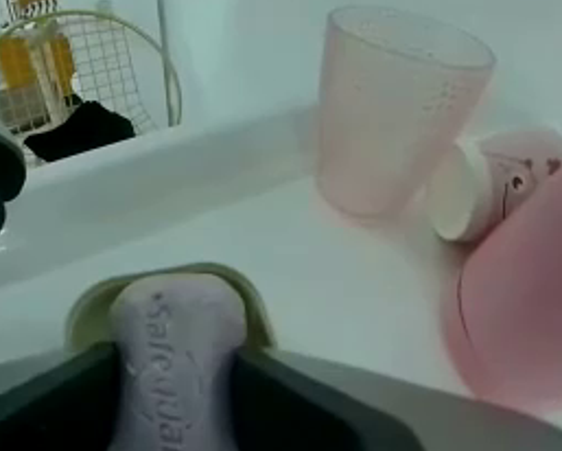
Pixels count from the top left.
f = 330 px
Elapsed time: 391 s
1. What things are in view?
In view are a bar of soap, a soap dish, a clear pinkish cup, a pink and white tube, a larger pink object, a wire basket with some items and dark gripper fingers.
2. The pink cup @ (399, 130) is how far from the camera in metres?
0.137
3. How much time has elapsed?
The elapsed time is 391 seconds.
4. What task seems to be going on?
The gripper seems to be picking up or placing a bar of soap at a soap dish.
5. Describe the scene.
A pale bar of soap with lettering pressed into it sits between dark gripper fingers, by a yellowish soap dish on a white surface. To the right are a translucent pinkish cup, a pink and white tube lying down and a larger pink object. A wire basket holding a black item and something yellow is at the upper left.
